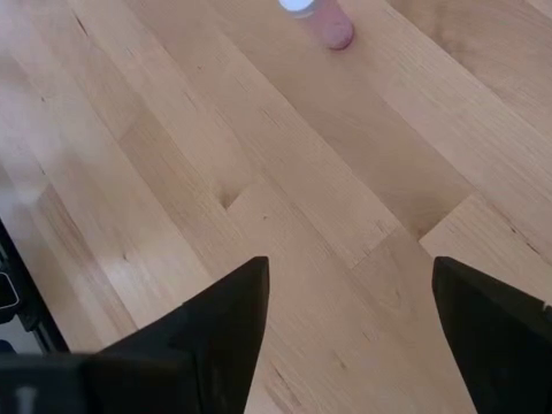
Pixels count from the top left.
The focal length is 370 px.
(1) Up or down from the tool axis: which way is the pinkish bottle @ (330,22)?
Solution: Up.
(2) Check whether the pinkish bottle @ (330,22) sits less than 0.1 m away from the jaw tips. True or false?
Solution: False.
